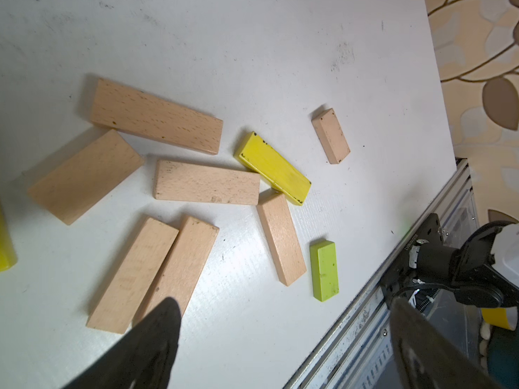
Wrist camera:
Determine the distance from the yellow plank @ (255, 154) to the lime green block @ (322, 252). Roughly is fine.
About 5 inches apart.
How wide does the hand have to open to take the yellow plank @ (255, 154)? Roughly is fine.
About 1 inch, judging by the image.
Estimate the actual length of the yellow plank @ (255, 154). Roughly is fine.
Estimated 4 inches.
Compute the depth of the lime green block @ (322, 252) in camera coordinates. Roughly is fine.
I'd say 11 inches.
